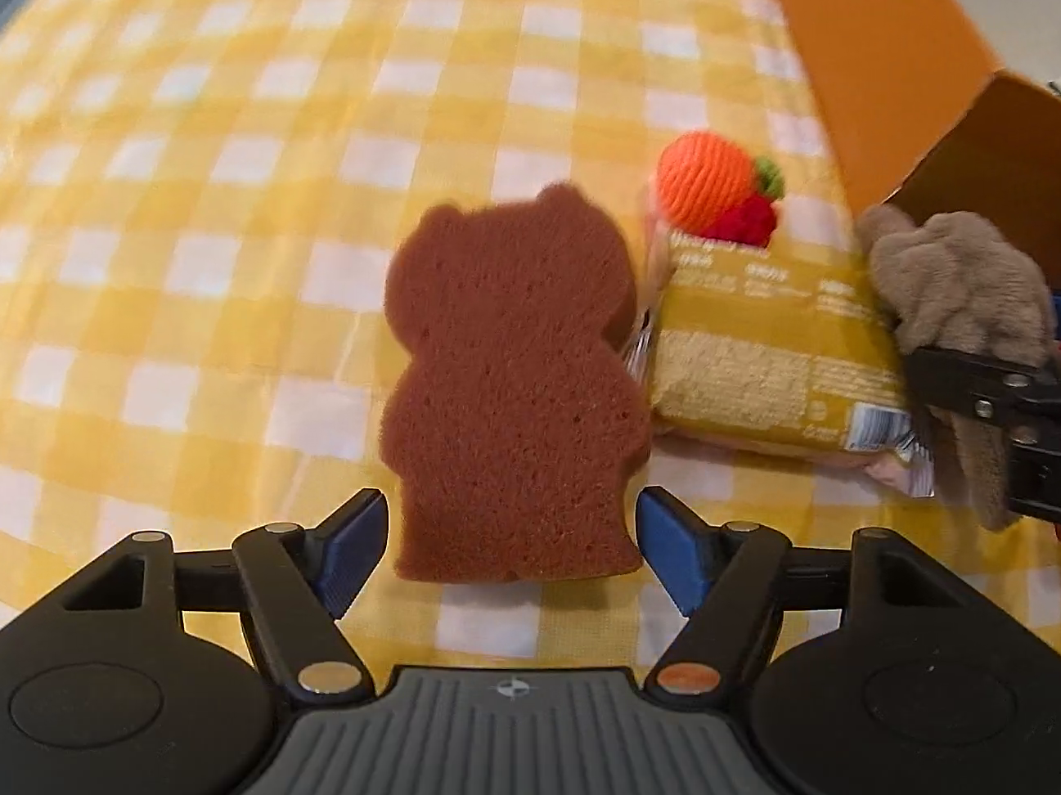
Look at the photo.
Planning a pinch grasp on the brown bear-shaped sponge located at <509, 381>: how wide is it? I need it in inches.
Somewhere near 2.7 inches.
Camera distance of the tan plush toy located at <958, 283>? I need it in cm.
Somewhere near 15.3 centimetres.
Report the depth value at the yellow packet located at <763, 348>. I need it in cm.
I'd estimate 18.2 centimetres.
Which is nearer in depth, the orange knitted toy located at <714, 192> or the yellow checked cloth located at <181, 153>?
The orange knitted toy, I think.
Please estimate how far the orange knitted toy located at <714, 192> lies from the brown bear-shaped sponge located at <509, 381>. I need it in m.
Roughly 0.110 metres in a straight line.
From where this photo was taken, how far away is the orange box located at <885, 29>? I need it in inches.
8.0 inches, roughly.
